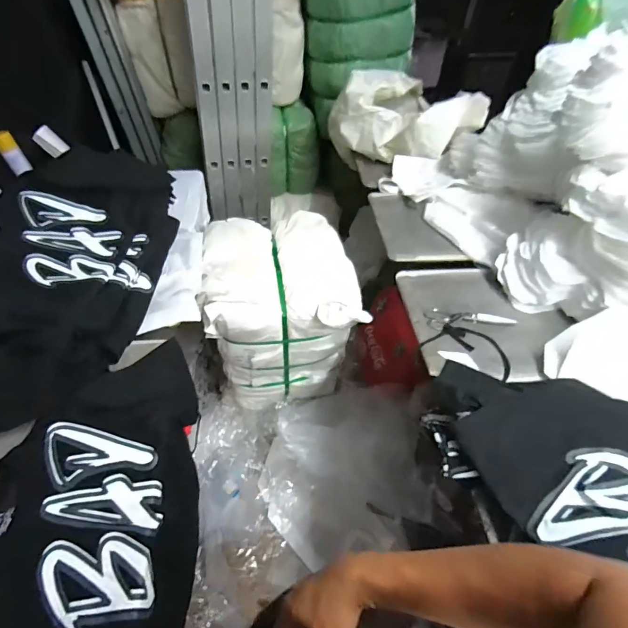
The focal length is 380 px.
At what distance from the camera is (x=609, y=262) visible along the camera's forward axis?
944mm

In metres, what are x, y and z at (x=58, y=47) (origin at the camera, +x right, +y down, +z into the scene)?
(-1.150, -1.188, 1.653)

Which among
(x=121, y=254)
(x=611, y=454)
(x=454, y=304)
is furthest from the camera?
(x=454, y=304)

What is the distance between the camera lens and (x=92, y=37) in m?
1.718

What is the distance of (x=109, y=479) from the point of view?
0.694m

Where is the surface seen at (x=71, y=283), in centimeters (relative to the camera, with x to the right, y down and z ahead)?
(-58.2, -7.2, 85.7)

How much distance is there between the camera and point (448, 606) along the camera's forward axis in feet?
1.086

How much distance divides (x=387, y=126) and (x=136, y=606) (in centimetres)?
170.7

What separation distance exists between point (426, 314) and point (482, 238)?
0.374 meters

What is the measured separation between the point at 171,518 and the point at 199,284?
645 millimetres

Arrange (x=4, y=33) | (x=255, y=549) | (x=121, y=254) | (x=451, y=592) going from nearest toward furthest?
(x=451, y=592) < (x=121, y=254) < (x=255, y=549) < (x=4, y=33)

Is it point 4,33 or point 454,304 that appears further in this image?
point 4,33

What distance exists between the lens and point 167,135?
1951 millimetres

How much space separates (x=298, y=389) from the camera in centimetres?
158.8

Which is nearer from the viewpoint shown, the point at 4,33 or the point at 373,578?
the point at 373,578

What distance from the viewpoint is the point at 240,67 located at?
140.7 cm

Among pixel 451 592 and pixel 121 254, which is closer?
pixel 451 592

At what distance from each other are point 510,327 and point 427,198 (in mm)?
584

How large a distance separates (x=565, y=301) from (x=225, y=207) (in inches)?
53.46

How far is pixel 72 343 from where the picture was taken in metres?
0.798

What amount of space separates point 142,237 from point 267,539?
3.616 feet

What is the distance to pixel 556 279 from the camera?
1056mm

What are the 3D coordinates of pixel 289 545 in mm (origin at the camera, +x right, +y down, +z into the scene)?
(-91, 810, 1279)
